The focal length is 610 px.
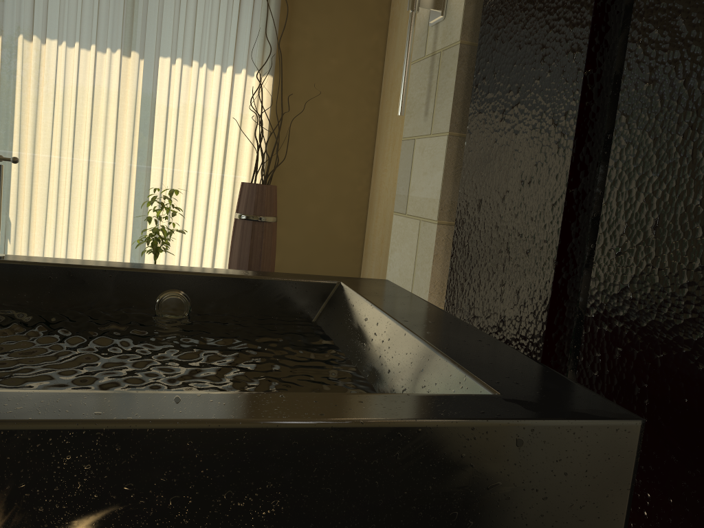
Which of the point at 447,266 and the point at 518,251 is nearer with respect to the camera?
the point at 518,251

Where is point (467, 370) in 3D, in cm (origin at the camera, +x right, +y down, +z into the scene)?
(18, 18, 96)

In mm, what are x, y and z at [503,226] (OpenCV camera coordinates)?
(434, -81, 1744)

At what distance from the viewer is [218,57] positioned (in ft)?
11.8

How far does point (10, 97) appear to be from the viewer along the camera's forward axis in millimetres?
3336

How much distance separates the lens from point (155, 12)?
3.47m

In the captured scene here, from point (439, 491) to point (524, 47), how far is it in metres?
1.35

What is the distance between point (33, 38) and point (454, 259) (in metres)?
2.73

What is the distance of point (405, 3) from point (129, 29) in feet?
5.23

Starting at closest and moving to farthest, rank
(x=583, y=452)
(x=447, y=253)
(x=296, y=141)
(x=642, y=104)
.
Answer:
(x=583, y=452)
(x=642, y=104)
(x=447, y=253)
(x=296, y=141)

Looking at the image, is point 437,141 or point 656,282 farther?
point 437,141

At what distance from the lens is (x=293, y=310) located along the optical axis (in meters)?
1.67

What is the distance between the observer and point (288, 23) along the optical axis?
3710mm

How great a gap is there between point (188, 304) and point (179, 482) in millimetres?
962

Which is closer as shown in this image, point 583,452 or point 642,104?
point 583,452

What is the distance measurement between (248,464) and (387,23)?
364 cm

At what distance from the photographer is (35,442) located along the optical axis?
0.61m

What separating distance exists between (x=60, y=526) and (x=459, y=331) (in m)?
0.80

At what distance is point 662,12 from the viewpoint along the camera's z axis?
122cm

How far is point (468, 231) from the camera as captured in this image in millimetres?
1948

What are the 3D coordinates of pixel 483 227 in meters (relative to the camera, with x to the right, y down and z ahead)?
(0.40, -0.08, 1.86)

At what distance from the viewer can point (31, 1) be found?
329cm

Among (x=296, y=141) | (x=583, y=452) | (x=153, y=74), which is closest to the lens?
(x=583, y=452)
